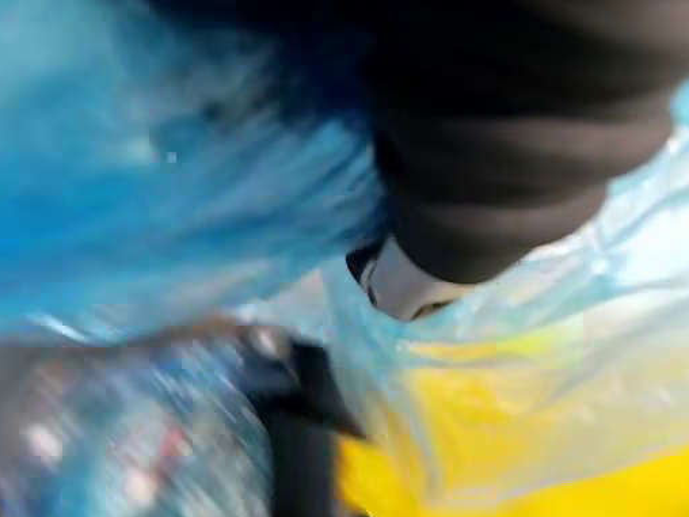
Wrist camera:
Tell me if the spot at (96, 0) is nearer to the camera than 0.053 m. No
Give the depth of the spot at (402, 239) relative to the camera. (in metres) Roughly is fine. 0.09 m
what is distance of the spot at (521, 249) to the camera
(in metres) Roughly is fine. 0.07 m
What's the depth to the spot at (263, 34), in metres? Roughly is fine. 0.08 m
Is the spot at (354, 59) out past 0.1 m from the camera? No
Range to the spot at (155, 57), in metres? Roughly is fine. 0.09 m
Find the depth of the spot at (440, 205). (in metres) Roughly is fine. 0.07 m
